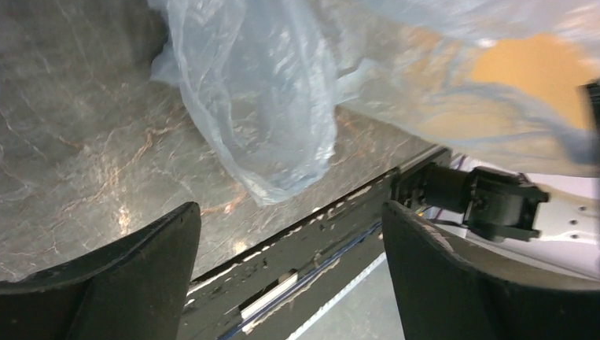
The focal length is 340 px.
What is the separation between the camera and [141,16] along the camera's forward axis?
177 mm

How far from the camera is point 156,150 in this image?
0.200 m

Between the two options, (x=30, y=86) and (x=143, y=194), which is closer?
(x=30, y=86)

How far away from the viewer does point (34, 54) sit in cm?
14.7

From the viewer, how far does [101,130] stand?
0.175 meters

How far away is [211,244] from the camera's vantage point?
0.247 m

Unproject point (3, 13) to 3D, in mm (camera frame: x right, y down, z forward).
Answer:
(-123, -65, 137)

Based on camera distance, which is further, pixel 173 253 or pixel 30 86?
pixel 30 86

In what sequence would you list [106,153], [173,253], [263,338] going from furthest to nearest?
1. [263,338]
2. [106,153]
3. [173,253]

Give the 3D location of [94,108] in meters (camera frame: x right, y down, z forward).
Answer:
(-0.105, -0.031, 0.170)

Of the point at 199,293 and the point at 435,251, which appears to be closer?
the point at 435,251

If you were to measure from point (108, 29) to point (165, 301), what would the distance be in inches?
5.42

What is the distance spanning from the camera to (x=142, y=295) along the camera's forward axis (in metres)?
0.091

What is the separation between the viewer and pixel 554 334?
55mm

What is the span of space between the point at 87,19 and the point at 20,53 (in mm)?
33

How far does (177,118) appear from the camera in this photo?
0.674 feet

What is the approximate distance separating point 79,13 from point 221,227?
156mm

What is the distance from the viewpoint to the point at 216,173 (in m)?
0.236

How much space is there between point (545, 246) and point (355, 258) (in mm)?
537

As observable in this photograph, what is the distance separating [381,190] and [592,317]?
39.0 cm

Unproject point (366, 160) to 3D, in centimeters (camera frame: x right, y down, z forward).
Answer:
(7.5, -1.0, 38.9)

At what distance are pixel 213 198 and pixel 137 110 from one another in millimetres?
81

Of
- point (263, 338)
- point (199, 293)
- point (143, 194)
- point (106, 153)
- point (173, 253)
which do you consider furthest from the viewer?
point (263, 338)
